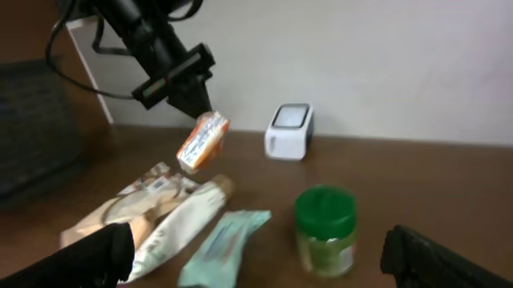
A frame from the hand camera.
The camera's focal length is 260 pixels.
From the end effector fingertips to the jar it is eight inches.
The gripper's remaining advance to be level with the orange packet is eight inches.
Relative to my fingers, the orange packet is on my left.
